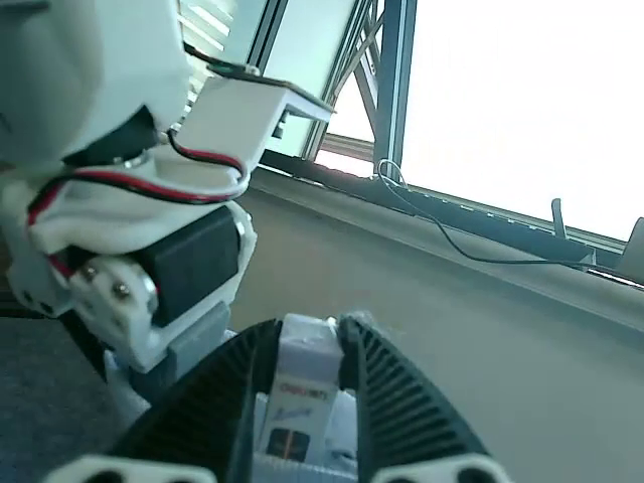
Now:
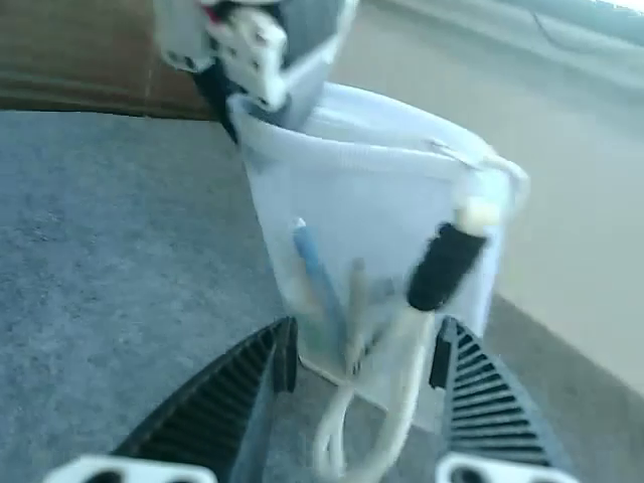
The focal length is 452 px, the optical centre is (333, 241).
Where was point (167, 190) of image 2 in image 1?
[45, 414]
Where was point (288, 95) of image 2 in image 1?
[169, 351]
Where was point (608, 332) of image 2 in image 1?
out of view
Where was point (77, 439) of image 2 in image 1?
out of view
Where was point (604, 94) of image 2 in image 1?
[517, 298]
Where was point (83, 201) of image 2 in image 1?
out of view
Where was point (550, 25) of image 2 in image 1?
[457, 237]
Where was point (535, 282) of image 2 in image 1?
out of view
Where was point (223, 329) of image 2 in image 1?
out of view
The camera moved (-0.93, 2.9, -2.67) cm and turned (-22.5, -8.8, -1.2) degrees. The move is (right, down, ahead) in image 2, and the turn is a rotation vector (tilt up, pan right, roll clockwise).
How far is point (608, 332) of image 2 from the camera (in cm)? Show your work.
Same point in image 1: out of view, so can't triangulate
Estimated depth ≈ 43.9 cm
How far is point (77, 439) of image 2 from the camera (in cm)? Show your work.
Same point in image 1: out of view, so can't triangulate
Estimated depth ≈ 23.6 cm
